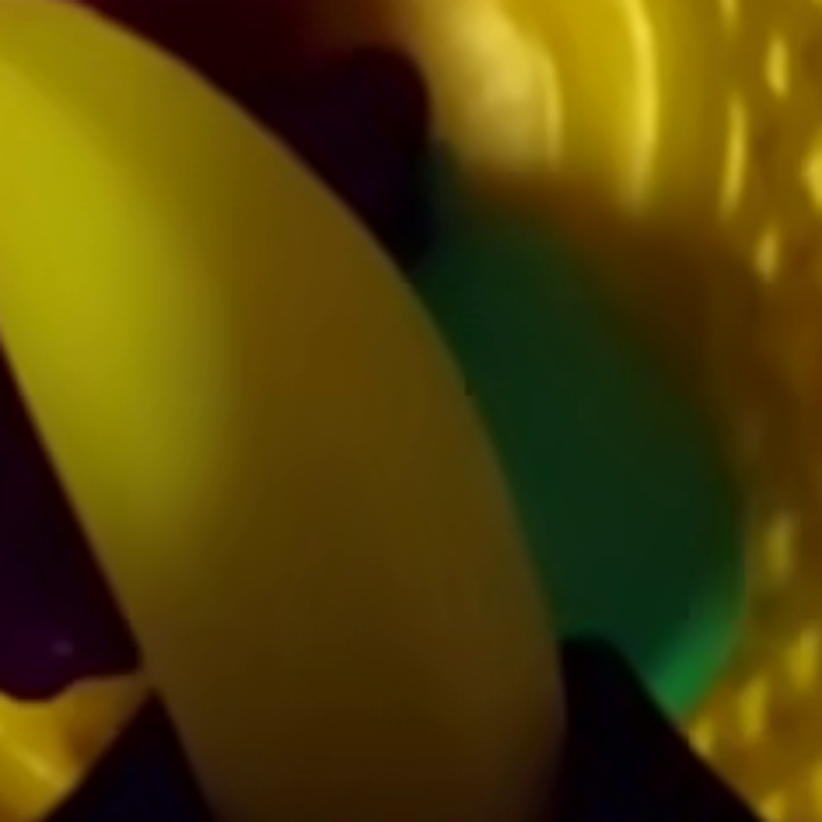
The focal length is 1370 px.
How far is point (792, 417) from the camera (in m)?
0.200
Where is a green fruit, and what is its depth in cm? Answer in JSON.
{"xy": [582, 459], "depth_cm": 18.4}
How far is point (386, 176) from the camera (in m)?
0.190
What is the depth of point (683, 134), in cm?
21.5
